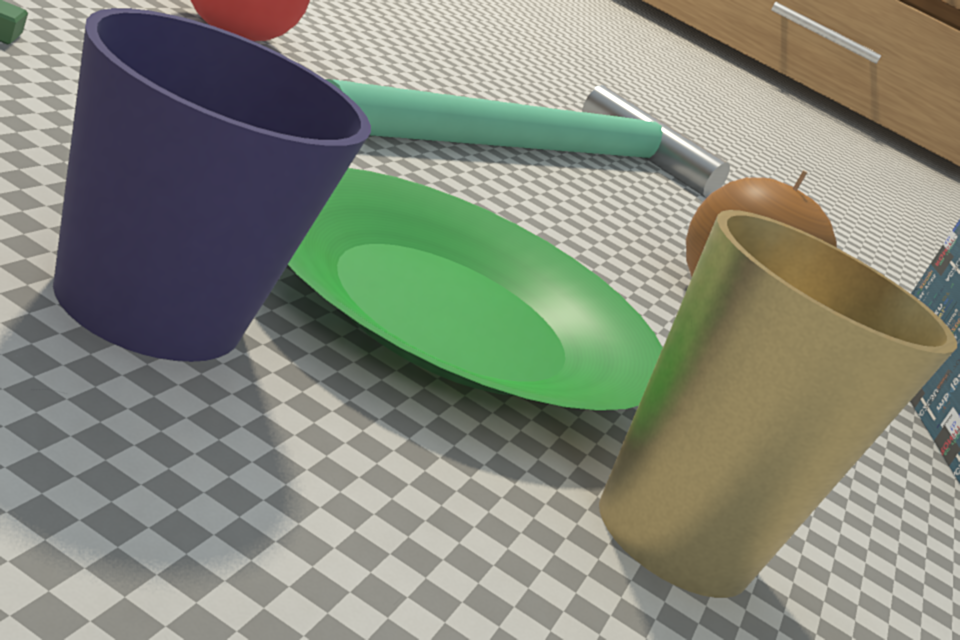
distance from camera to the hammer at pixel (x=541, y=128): 68.2 cm
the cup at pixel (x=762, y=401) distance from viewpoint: 31.5 cm
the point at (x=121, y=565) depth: 25.6 cm
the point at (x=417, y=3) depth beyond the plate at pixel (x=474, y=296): 48.9 cm
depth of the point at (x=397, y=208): 48.4 cm
